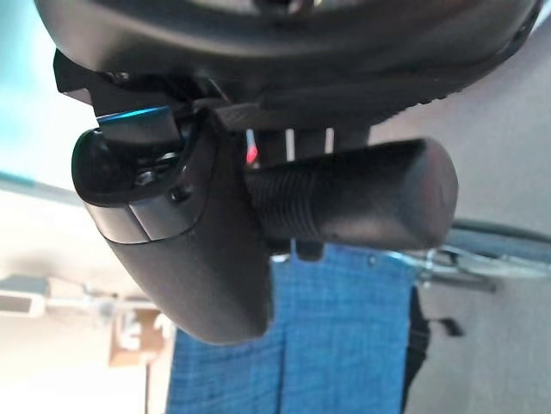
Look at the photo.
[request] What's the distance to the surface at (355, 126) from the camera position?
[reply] About 8.2 centimetres.
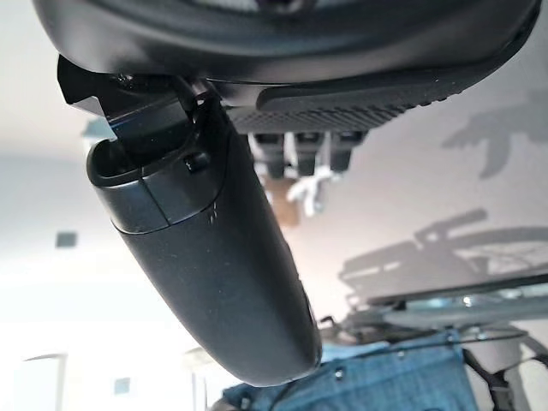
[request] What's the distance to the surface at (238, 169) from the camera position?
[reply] About 6.7 centimetres.
